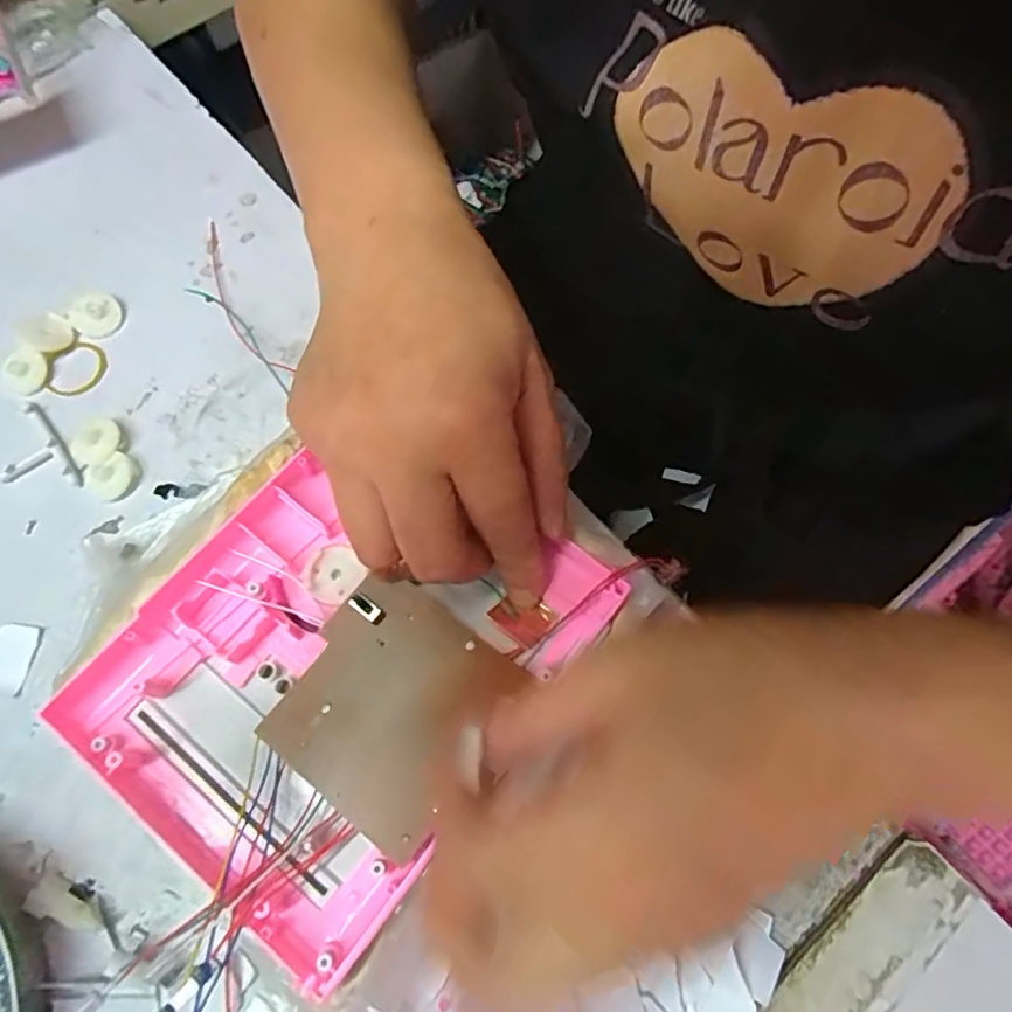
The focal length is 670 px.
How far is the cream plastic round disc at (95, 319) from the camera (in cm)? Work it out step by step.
Edges: (65, 314), (125, 314)
True span ≈ 3.0 cm
Span in pixels = 125 - 65 = 60 px
Depth = focal length × true span / span in pixels = 670 × 3.0 / 60 = 33.5 cm
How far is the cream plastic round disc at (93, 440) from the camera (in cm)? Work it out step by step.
Edges: (72, 455), (120, 426)
True span ≈ 2.6 cm
Span in pixels = √((120 - 72)² + (455 - 426)²) = 56 px
Depth = focal length × true span / span in pixels = 670 × 2.6 / 56 = 31.1 cm
